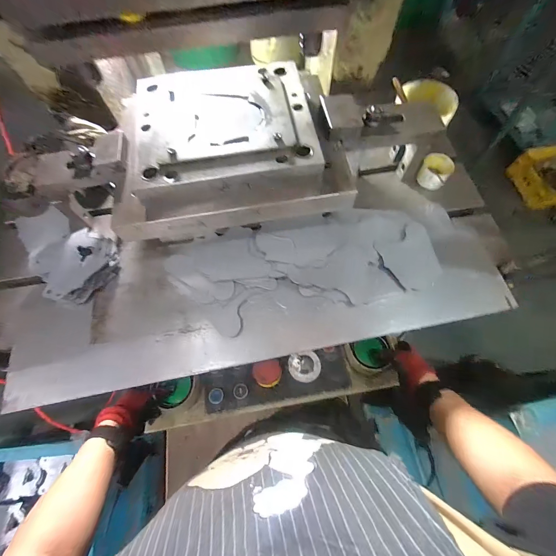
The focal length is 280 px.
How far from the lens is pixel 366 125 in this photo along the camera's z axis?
0.563 meters

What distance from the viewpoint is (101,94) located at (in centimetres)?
72.9

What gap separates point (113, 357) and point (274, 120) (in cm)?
54.6

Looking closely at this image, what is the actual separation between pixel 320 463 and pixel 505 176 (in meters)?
2.273

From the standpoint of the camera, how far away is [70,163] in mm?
546

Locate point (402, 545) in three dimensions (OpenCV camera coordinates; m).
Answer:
(0.077, 0.167, 0.173)

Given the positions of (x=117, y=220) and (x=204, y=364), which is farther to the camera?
(x=204, y=364)

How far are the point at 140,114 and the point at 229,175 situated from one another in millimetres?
245

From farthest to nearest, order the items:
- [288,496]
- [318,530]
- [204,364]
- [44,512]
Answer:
[204,364]
[44,512]
[288,496]
[318,530]

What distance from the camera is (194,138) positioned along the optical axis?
1.608ft

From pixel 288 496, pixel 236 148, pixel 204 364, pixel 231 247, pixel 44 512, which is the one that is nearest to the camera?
pixel 288 496

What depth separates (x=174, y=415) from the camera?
1.841ft

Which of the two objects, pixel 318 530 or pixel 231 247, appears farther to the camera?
pixel 231 247

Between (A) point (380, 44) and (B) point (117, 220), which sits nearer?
(B) point (117, 220)

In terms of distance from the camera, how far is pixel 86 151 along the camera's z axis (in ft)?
1.762

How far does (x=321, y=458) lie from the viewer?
0.853ft

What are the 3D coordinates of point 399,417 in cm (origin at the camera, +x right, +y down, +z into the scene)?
(21.2, 24.4, 48.5)

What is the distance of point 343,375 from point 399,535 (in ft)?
1.364

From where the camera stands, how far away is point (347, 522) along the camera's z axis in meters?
0.193

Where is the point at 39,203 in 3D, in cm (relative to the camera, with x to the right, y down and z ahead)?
(-57.7, -17.9, 67.4)

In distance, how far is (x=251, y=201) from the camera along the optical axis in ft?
1.664

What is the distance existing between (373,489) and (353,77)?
94.9cm

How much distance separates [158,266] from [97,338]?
0.600 feet
